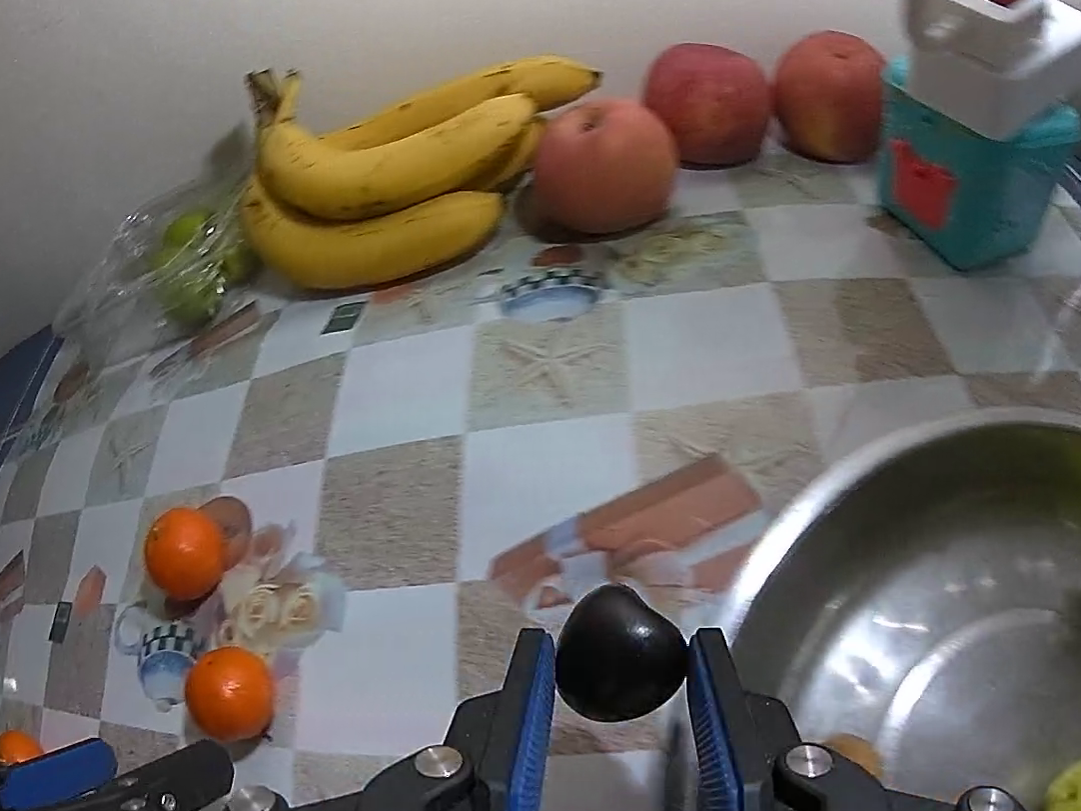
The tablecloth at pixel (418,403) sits 0.250 m from the camera.
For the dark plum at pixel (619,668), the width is 0.026 m.
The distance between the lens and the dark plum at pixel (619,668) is 0.118 m.
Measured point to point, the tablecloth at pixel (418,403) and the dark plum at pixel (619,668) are 0.172 m apart.
